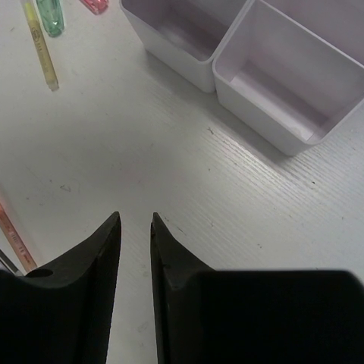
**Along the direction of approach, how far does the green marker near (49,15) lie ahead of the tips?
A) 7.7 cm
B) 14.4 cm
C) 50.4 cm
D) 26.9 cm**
D

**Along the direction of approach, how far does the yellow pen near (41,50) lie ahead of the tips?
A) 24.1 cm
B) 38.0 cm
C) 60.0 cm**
A

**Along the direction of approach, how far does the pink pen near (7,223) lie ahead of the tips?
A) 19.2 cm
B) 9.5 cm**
B

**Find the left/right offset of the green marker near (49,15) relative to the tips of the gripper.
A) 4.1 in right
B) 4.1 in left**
B

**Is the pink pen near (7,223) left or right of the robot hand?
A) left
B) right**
A

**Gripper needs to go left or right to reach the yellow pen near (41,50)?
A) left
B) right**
A

